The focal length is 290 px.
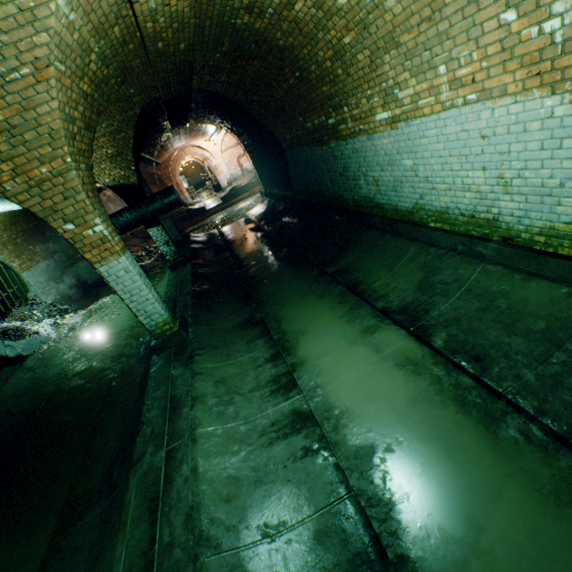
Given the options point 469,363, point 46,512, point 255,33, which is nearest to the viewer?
point 469,363

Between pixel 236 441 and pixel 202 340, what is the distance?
2295mm

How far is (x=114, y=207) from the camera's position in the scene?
998 inches

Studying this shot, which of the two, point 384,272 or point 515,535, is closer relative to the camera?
point 515,535

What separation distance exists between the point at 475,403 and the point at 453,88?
133 inches

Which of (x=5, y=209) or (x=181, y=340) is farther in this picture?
(x=5, y=209)

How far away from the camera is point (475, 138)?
3.27 m

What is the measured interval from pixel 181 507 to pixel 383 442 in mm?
2005

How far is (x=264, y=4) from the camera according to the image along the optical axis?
13.3 feet

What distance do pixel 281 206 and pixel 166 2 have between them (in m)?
8.33

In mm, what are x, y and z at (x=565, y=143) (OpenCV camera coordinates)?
(2487, -1269, 2547)

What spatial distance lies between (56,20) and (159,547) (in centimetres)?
482

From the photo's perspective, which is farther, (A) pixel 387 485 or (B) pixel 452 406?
(B) pixel 452 406

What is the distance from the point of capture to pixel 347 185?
6555mm

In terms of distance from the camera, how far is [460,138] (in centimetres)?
343

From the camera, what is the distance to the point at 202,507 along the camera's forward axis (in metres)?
2.56

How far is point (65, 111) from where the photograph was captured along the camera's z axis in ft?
11.3

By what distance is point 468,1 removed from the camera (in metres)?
2.57

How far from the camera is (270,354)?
452 cm

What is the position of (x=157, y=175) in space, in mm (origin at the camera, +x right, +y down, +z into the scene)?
(-11547, -9938, 25750)

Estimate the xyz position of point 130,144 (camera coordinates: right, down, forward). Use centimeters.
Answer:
(-415, -377, 761)

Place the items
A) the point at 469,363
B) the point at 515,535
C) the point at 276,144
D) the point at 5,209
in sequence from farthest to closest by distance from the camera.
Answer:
the point at 276,144 → the point at 5,209 → the point at 469,363 → the point at 515,535

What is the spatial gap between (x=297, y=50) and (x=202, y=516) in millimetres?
6524
